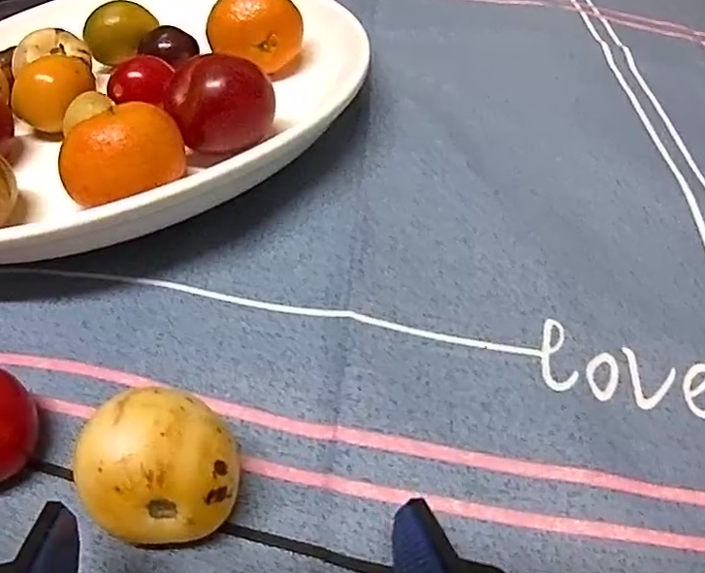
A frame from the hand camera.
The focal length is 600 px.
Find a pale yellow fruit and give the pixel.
x=156, y=465
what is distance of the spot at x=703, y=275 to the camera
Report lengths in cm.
The camera is 19.3 cm from the spot at x=703, y=275.
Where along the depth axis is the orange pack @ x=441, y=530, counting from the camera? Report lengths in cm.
This image doesn't seem to have an orange pack in it.
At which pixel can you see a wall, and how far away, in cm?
This image doesn't seem to have a wall in it.
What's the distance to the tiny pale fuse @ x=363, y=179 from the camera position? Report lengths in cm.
I can't tell, because I don't see any tiny pale fuse.
